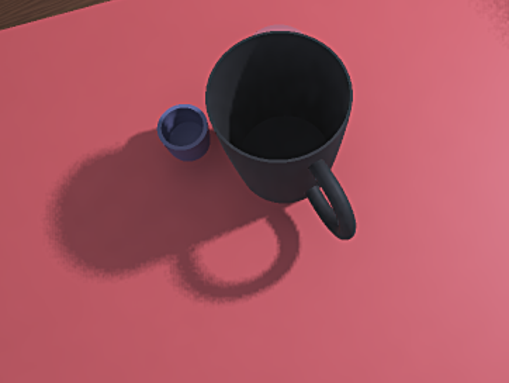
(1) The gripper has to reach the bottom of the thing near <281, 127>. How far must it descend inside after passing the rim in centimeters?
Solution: 9.5 centimetres
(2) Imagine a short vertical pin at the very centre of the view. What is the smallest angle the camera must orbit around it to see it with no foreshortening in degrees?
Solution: 71°
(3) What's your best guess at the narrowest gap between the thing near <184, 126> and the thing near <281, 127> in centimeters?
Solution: 1.7 centimetres
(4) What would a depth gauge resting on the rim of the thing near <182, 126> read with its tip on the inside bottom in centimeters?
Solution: 2.0 centimetres
